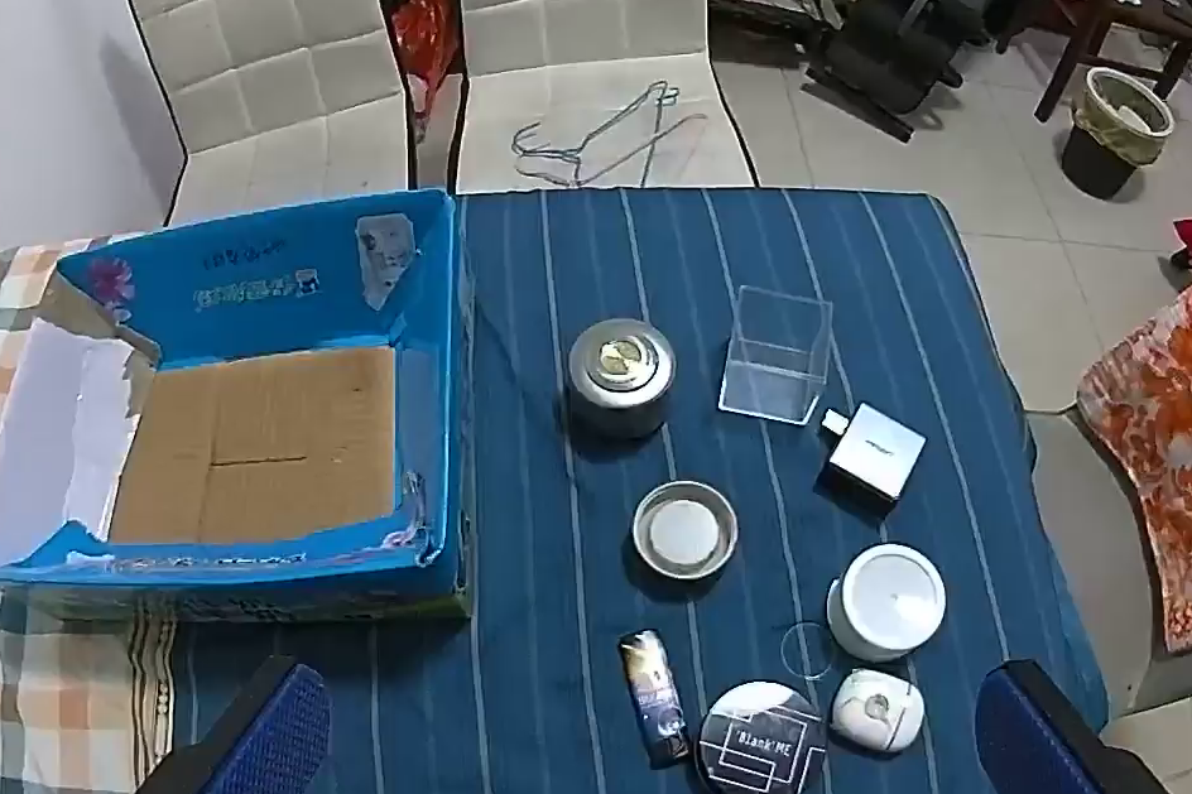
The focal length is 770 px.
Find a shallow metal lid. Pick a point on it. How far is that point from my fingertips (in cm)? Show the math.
Where the fingertips would meet: at (657, 646), depth: about 12.9 cm
Shallow metal lid: at (685, 532), depth: about 47.3 cm
Ahead = object depth - fingertip depth = 47.3 - 12.9 = 34.4 cm
Right of the fingertips: about 2.0 cm
Down from the fingertips: about 2.4 cm
Straight-line distance = sqrt(ahead^2 + right^2 + down^2) = sqrt(34.4^2 + 2.0^2 + 2.4^2) = 34.5 cm
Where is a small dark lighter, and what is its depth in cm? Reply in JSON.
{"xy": [653, 698], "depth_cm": 43.5}
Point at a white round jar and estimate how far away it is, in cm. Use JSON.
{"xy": [889, 597], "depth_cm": 44.1}
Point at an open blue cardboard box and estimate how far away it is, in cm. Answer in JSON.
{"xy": [438, 393], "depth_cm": 40.6}
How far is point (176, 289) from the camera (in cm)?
48.1
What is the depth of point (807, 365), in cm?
54.6
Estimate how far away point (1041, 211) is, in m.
1.594
